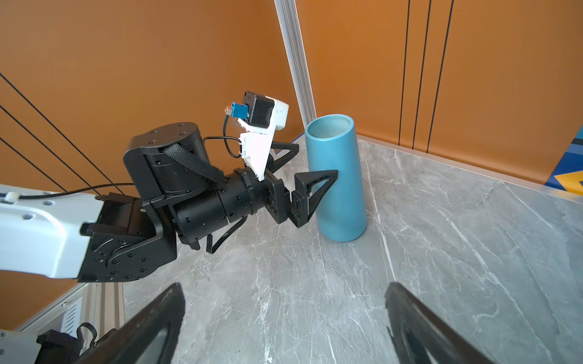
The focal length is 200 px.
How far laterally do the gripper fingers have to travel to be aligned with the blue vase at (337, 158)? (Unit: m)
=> 0.077 m right
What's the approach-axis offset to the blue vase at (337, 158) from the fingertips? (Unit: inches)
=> 8.1 in
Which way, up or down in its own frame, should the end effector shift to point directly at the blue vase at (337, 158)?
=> down
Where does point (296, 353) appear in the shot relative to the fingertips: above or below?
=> below
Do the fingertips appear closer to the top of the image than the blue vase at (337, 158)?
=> no
